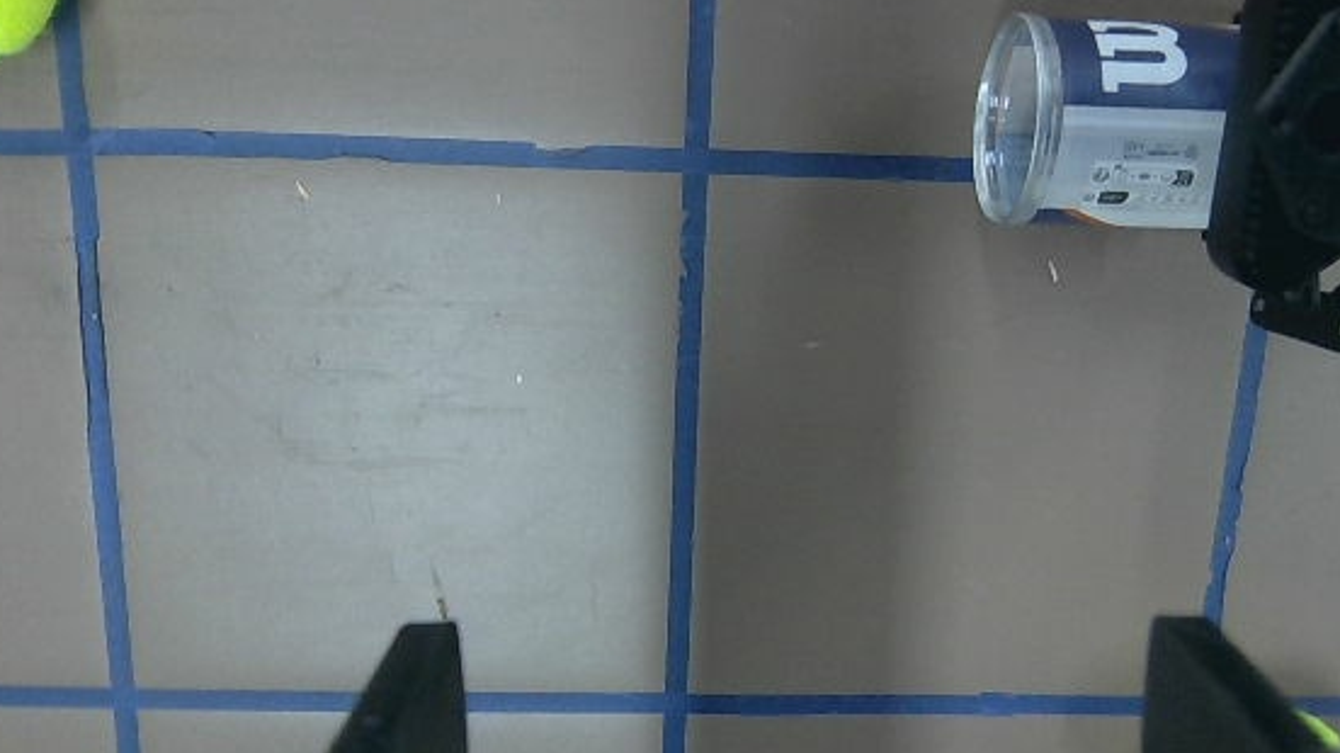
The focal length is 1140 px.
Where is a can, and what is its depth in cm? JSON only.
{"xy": [1098, 127], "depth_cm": 37.3}
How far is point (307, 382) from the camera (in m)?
0.468
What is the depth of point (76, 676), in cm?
49.1
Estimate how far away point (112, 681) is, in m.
0.493
